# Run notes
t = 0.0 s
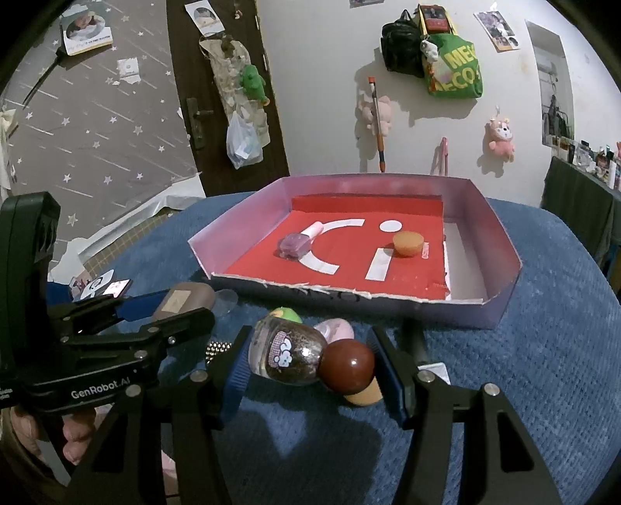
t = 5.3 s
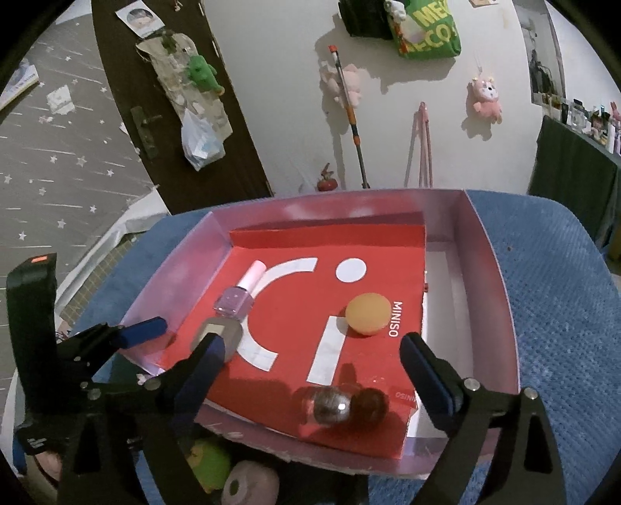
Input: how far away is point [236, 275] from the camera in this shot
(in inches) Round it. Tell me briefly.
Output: Point [236, 275] lies at roughly 12 inches from the camera.
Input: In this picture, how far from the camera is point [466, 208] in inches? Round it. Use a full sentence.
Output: Seen from the camera, point [466, 208] lies at a depth of 7 inches.
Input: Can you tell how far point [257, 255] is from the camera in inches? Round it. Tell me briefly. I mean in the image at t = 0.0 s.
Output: Along the camera's viewing axis, point [257, 255] is 13 inches out.
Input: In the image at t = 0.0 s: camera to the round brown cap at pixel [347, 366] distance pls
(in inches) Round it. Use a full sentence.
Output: The distance between the camera and the round brown cap at pixel [347, 366] comes out to 4 inches.
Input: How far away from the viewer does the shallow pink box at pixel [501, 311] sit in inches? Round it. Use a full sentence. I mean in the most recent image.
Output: The shallow pink box at pixel [501, 311] lies at roughly 4 inches from the camera.
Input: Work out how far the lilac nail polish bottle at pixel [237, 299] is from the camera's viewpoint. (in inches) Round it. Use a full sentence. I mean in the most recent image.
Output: Along the camera's viewing axis, the lilac nail polish bottle at pixel [237, 299] is 9 inches out.
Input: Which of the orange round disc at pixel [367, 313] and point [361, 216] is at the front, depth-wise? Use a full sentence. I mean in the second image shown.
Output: Of the orange round disc at pixel [367, 313] and point [361, 216], nearest the camera position is the orange round disc at pixel [367, 313].
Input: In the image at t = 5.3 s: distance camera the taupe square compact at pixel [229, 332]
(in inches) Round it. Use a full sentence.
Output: The distance between the camera and the taupe square compact at pixel [229, 332] comes out to 8 inches.
